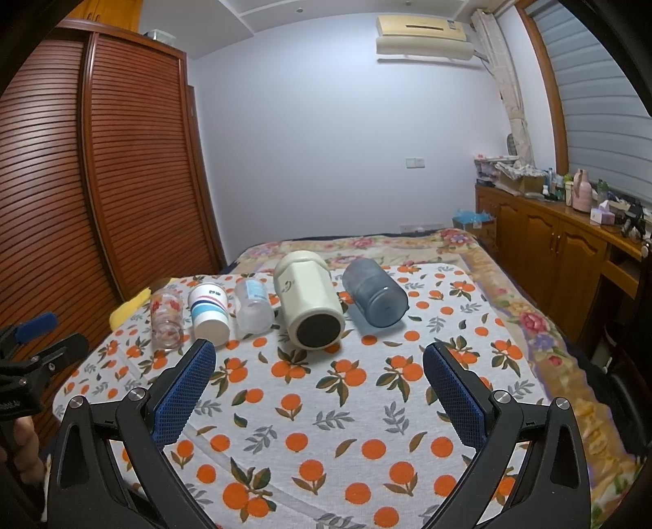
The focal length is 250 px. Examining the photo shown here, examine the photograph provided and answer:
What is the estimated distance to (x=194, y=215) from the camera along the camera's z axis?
1245 millimetres

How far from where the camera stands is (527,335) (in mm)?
531

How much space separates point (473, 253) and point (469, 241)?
0.505ft

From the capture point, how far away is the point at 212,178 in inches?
85.91

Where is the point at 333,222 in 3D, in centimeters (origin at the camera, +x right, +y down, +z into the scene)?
(12.9, -42.9, 224.5)

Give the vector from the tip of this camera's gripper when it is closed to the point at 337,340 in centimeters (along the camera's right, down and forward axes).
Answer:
(2.0, 5.0, 17.0)

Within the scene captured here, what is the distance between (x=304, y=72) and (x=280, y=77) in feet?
0.70

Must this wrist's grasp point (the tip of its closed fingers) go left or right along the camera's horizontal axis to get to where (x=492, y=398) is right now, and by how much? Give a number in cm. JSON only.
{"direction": "right", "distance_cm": 5.7}

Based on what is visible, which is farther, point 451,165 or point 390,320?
point 451,165

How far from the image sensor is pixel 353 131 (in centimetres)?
187.6

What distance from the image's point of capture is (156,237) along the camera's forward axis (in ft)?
3.12

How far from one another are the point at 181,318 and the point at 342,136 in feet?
6.61

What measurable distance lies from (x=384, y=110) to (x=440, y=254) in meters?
1.41

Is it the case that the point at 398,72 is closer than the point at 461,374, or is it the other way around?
the point at 461,374

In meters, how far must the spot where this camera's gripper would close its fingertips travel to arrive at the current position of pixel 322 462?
0.13

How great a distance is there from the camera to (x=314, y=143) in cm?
196.4

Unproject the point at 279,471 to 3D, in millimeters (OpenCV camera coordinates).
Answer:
(-34, 170, 159)

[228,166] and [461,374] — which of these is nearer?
[461,374]

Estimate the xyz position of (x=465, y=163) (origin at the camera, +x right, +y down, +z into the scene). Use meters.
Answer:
(1.315, -0.960, 1.840)

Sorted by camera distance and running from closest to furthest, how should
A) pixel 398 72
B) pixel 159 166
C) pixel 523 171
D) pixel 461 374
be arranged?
pixel 461 374 → pixel 159 166 → pixel 523 171 → pixel 398 72

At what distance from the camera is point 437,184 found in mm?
1971

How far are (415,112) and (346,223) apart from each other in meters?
1.20

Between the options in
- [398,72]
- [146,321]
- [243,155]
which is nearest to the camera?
[146,321]

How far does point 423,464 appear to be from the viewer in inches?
5.75

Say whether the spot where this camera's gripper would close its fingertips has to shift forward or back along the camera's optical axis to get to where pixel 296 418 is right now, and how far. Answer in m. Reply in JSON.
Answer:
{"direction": "forward", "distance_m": 0.083}

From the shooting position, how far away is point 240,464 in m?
0.17

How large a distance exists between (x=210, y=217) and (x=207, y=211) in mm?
66
